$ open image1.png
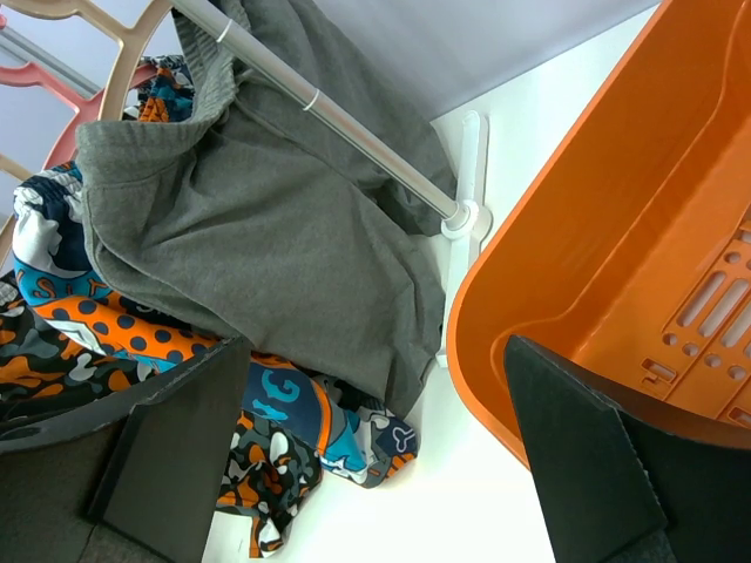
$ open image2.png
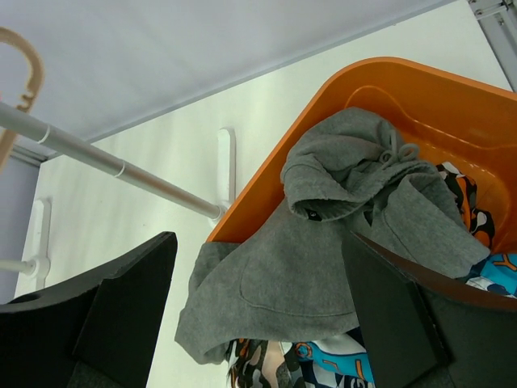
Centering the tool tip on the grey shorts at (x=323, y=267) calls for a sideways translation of 66 mm to the right.
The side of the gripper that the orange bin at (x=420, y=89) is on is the right.
